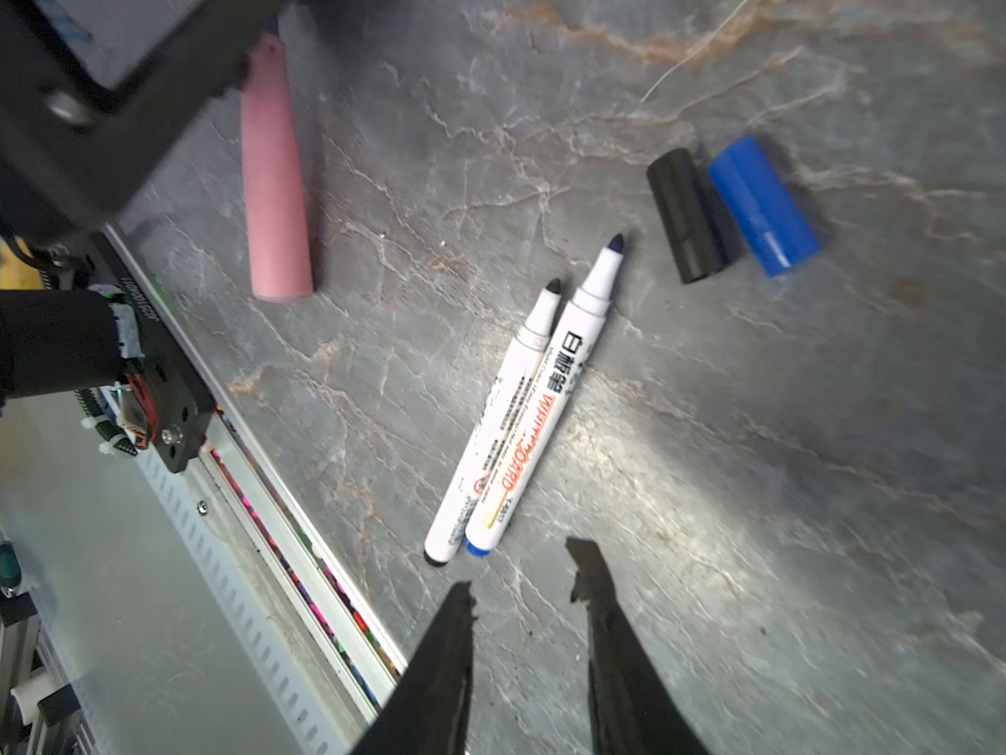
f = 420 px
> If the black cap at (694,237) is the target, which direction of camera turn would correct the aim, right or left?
right
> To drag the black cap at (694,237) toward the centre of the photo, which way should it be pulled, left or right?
left
